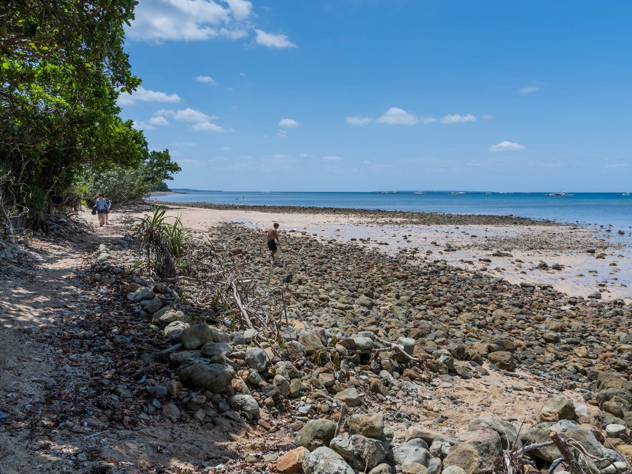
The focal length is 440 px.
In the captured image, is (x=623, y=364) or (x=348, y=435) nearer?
(x=348, y=435)

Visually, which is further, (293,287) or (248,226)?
(248,226)

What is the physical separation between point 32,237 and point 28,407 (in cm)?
1005

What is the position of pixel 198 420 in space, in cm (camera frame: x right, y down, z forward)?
(-122, 191, 459)

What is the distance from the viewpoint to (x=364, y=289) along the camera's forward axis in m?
12.6

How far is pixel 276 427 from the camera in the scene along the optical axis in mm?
4849

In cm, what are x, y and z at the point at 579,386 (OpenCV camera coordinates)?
(437, 248, 717)

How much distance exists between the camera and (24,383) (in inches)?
180

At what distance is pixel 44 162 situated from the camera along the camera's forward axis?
48.4ft

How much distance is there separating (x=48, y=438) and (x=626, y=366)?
8.93 m

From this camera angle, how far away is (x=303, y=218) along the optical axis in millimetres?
44971

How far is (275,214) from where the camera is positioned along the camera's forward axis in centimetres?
5007

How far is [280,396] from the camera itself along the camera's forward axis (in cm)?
531

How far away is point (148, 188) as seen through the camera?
42726 mm

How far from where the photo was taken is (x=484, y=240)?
27.4 metres

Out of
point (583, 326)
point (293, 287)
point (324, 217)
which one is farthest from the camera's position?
point (324, 217)

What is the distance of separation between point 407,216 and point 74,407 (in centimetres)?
4658

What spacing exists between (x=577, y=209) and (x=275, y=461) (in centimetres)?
7770

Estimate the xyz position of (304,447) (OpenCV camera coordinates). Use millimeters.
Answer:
(-111, 1970, 4096)

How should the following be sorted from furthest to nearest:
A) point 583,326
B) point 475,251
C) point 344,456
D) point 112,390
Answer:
point 475,251 → point 583,326 → point 112,390 → point 344,456

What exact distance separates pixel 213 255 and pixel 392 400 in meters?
5.12

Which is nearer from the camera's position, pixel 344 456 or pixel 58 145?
pixel 344 456

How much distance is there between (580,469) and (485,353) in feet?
15.8
